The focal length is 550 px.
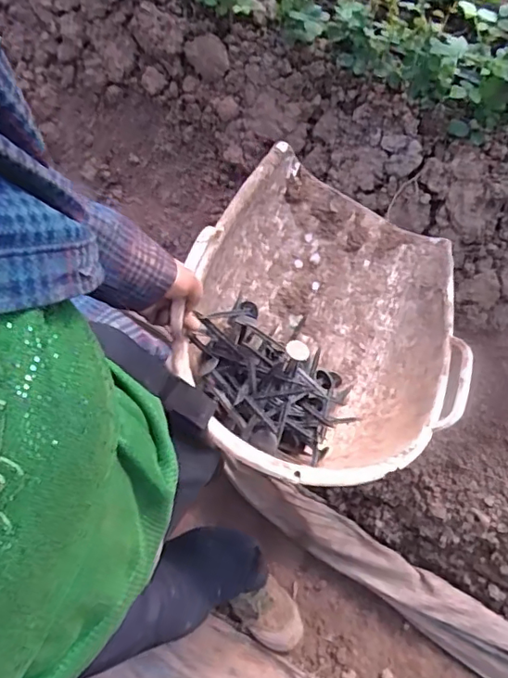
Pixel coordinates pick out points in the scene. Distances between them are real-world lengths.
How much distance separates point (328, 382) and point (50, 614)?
55.8cm

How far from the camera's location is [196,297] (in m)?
0.623

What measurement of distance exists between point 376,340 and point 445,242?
18.6 cm

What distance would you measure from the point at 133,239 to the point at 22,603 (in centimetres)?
36.0

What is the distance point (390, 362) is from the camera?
86.5cm

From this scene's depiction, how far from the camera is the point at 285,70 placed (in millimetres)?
1063

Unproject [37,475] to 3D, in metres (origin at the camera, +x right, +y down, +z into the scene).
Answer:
(-0.091, 0.059, 0.249)

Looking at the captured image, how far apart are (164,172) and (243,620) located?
0.939 meters

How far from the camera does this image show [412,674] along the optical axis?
106.2cm

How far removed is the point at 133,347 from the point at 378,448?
0.446 meters

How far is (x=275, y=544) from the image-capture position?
3.955ft

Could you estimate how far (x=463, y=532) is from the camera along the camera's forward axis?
1.026m

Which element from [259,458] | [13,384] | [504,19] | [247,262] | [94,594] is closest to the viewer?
[13,384]

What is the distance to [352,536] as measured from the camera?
1114mm

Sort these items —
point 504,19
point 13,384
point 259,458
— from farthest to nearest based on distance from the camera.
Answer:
point 504,19 → point 259,458 → point 13,384

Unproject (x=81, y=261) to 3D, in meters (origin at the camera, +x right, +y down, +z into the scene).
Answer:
(-0.080, -0.036, 0.279)

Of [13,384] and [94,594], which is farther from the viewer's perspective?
[94,594]

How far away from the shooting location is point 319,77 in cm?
103.2

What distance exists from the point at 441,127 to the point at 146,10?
0.627m

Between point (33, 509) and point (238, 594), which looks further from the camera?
point (238, 594)

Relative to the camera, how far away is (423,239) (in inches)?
33.41

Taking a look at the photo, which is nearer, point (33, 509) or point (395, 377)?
point (33, 509)

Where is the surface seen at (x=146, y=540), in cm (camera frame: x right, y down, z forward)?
(-8.4, 16.2, 45.2)
